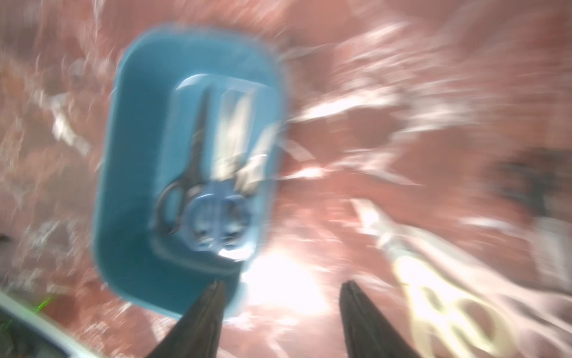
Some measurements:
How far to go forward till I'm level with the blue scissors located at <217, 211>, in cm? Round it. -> Still 12 centimeters.
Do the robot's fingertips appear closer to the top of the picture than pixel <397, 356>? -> Yes.
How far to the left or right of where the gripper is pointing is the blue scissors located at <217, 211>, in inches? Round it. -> 3 inches to the left to line up with the blue scissors located at <217, 211>.
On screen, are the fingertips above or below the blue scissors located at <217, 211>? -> The fingertips appear below the blue scissors located at <217, 211> in the shot.
